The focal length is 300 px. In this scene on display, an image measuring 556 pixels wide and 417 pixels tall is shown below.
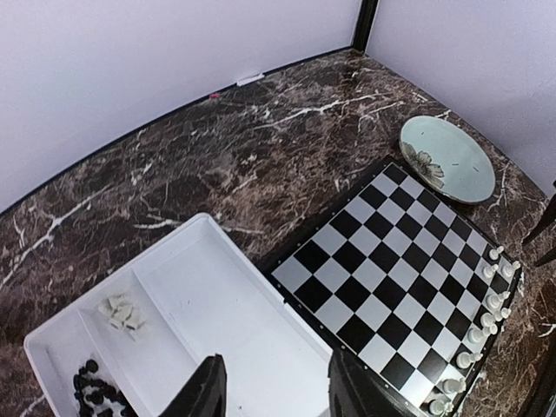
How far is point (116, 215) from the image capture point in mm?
369

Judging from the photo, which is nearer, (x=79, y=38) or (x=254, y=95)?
(x=79, y=38)

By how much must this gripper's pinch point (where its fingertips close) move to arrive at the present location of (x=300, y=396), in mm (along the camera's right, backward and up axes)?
(27, -167, -134)

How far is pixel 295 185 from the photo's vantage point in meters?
0.411

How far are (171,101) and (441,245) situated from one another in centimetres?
50.1

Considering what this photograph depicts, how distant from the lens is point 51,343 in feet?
0.841

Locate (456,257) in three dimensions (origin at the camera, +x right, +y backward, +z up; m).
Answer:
(0.246, -0.339, -0.063)

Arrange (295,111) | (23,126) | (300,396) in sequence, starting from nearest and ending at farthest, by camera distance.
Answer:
(300,396) → (23,126) → (295,111)

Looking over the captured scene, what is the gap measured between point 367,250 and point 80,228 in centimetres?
37.9

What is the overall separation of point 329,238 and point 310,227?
0.088 ft

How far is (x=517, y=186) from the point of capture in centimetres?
44.5

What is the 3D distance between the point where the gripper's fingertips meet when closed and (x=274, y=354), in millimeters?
214

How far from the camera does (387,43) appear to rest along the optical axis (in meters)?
0.668

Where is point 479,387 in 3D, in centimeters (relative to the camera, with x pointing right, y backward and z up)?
(25.7, -25.8, -21.7)

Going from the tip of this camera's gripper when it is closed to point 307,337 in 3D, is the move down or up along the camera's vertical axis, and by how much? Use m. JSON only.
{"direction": "down", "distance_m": 0.071}

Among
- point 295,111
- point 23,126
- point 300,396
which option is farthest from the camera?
point 295,111

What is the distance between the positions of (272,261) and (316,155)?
0.192 metres

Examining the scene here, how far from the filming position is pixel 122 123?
1.513 feet

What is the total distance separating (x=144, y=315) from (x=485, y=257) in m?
0.443

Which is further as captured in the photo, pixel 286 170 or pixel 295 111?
pixel 295 111

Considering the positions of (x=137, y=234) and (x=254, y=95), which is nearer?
(x=137, y=234)

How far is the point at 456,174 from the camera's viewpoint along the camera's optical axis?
43.4 cm

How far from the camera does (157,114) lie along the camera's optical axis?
50.1 centimetres

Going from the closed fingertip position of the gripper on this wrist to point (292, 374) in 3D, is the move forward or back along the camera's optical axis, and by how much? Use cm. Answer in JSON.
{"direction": "forward", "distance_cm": 17.9}

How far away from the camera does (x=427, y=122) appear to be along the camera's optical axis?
489 mm

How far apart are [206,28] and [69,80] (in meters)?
0.242

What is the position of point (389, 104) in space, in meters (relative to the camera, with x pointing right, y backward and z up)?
(0.237, -0.539, 0.210)
